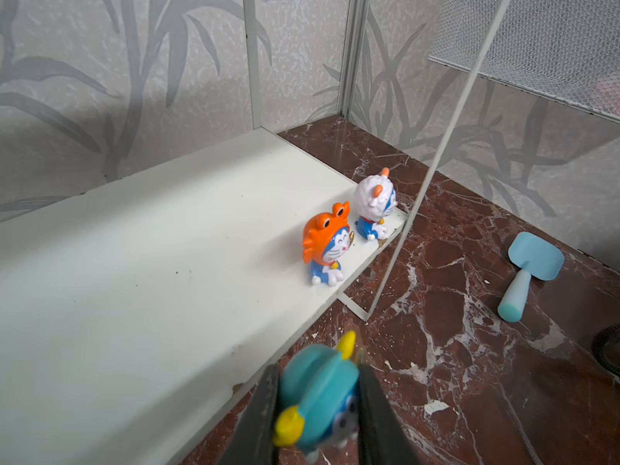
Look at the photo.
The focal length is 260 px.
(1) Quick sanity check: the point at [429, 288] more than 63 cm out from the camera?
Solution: No
